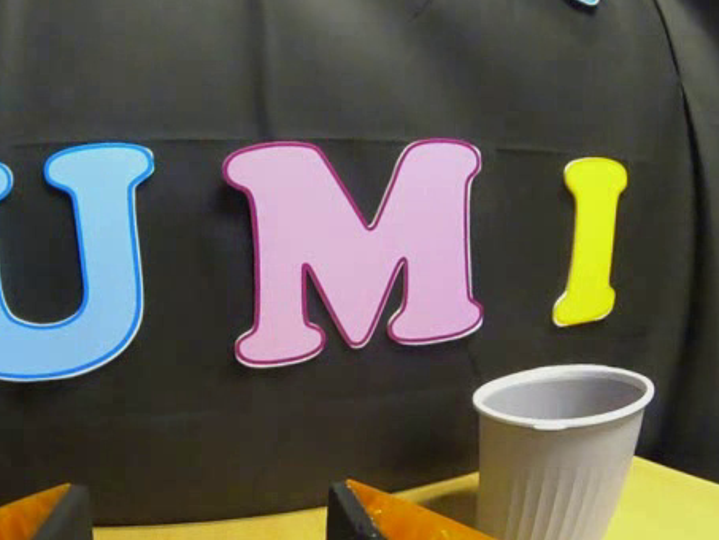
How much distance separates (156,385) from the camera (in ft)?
1.741

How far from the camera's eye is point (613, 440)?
457 millimetres

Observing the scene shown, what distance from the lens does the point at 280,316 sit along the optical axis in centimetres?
56.6

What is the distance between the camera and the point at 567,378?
0.609 meters

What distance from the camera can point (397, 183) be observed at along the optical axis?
59.4 centimetres

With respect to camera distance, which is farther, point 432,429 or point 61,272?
point 432,429

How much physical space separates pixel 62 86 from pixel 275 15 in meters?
0.259

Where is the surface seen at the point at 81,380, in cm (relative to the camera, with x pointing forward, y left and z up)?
(49.4, 30.4, -14.6)

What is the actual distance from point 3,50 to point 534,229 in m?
0.709

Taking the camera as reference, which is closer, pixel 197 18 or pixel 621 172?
pixel 197 18

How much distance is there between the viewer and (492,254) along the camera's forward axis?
2.175ft

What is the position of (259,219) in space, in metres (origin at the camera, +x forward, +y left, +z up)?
(0.538, 0.107, 0.061)

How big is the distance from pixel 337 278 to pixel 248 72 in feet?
0.923

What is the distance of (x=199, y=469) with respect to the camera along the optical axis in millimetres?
572

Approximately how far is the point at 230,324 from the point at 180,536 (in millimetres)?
374

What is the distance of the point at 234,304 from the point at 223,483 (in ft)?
0.911

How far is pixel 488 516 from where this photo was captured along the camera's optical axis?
560mm

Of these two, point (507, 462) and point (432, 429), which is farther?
point (432, 429)

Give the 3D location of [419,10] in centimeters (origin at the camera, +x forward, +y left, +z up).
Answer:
(58.6, -10.4, 37.5)

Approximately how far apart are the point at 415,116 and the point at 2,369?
587 mm

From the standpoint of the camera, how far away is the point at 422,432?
2.250 ft
